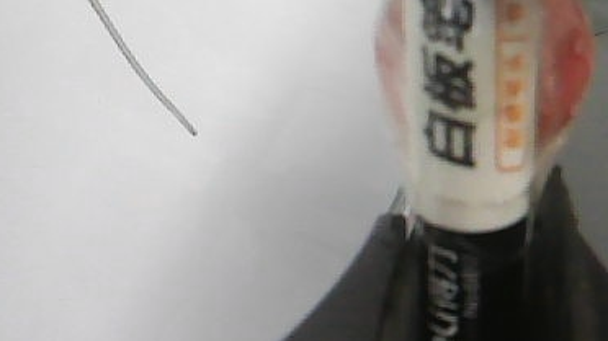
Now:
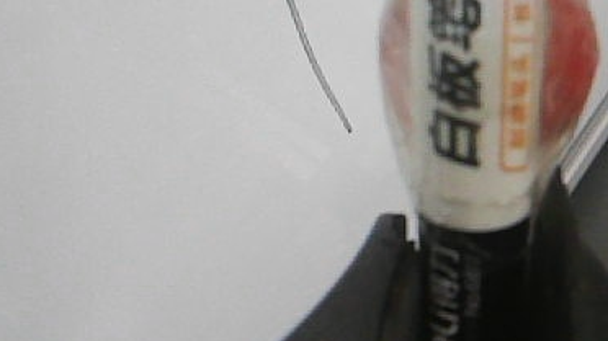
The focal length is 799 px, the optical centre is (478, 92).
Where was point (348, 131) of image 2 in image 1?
[190, 132]
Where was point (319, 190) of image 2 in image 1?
[173, 199]
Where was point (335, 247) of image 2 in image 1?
[203, 253]
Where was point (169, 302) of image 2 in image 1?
out of view
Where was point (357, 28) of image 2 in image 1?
[182, 27]
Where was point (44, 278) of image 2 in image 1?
out of view
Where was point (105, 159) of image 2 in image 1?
out of view
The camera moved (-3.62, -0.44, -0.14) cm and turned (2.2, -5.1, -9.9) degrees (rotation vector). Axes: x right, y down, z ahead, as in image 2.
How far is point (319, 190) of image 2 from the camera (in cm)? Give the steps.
Match in image 1: (173, 199)
Lens distortion: small
With the camera's turn undone = (173, 199) rotated by (-2.2, 5.1, 9.9) degrees = (235, 180)
Disparity in x = 235 - 319 = -84 px
Pixels from centre = 235 - 478 = -243 px
Depth = (focal length * move right - pixels from centre * move ahead) / disparity = (799 * (-3.62) - (-243) * (-0.14)) / (-84) = (-2892.38 - 34.02) / (-84) = -2926.4 / (-84) = 34.8 cm
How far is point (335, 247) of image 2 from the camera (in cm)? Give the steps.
Match in image 1: (203, 253)
Lens distortion: small
With the camera's turn undone = (203, 253) rotated by (-2.2, 5.1, 9.9) degrees = (253, 237)
Disparity in x = 253 - 335 = -82 px
Pixels from centre = 253 - 478 = -225 px
Depth = (focal length * move right - pixels from centre * move ahead) / disparity = (799 * (-3.62) - (-225) * (-0.14)) / (-82) = (-2892.38 - 31.5) / (-82) = -2923.88 / (-82) = 35.7 cm
